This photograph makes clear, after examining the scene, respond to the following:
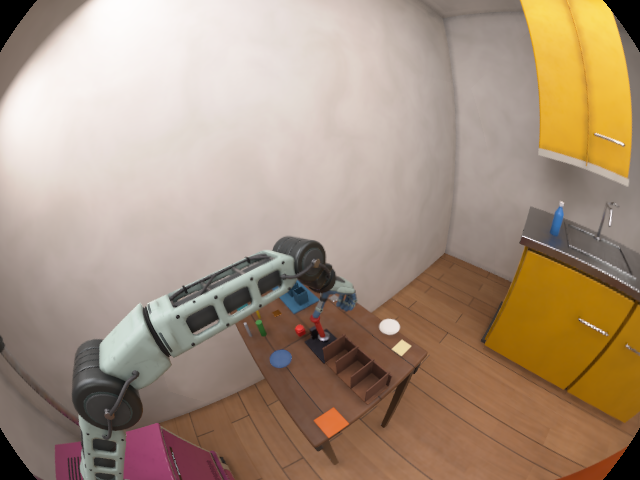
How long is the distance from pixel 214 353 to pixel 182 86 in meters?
1.218

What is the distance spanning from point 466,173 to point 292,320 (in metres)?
2.091

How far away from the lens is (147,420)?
2.599 ft

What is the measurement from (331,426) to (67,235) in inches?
41.23

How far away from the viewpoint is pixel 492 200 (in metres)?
1.660

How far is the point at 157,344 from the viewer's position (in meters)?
0.210

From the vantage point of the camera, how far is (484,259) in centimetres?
191.1

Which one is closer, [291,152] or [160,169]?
[160,169]

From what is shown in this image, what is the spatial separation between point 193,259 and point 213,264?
0.296 feet

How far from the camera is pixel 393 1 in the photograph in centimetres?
84.3

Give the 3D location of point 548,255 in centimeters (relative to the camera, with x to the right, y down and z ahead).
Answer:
(112.9, 7.7, 68.9)

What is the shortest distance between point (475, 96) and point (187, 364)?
2.907 meters

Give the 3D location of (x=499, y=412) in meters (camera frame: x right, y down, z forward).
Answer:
(1.069, 1.027, 0.731)

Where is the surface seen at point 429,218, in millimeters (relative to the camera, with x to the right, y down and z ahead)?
(972, -191, 1819)

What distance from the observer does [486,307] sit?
150.2cm

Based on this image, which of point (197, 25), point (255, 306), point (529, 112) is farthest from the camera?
point (529, 112)

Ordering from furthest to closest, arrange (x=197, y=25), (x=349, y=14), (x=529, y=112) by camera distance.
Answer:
(x=529, y=112) → (x=349, y=14) → (x=197, y=25)

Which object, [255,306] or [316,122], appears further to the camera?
[316,122]

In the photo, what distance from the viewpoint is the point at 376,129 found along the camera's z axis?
113.3cm

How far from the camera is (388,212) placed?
4.671ft

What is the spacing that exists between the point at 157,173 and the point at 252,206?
40.7cm

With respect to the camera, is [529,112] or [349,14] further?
[529,112]

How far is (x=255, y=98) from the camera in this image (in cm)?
72.6
